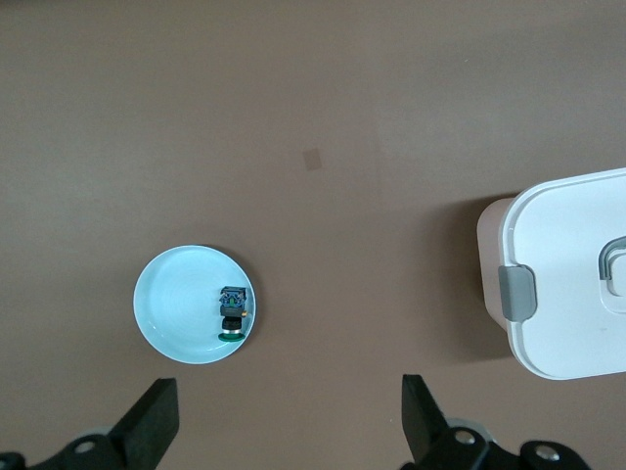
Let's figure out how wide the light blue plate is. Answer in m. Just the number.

0.184

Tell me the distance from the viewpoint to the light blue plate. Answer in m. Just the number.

0.585

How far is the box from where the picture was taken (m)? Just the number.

0.422

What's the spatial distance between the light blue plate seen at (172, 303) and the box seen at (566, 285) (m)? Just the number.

0.532

